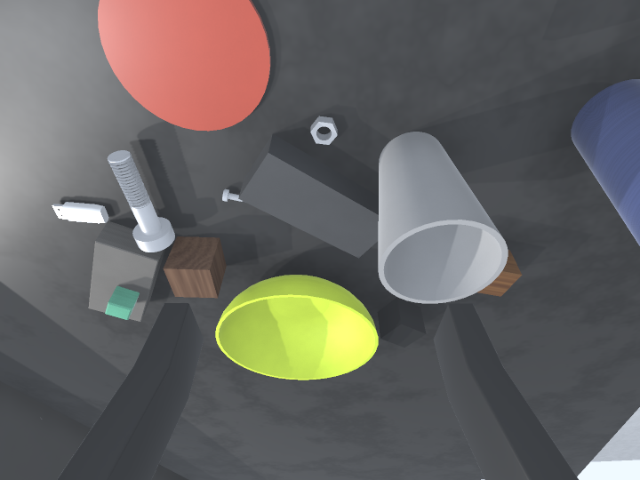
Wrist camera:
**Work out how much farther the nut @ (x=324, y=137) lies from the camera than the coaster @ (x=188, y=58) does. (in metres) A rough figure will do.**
Around 0.03 m deeper.

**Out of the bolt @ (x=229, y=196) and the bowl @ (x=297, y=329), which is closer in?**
The nearer one is the bolt.

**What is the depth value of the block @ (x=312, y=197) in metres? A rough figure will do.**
Roughly 0.26 m.

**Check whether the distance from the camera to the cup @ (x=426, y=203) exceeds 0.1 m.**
Yes.

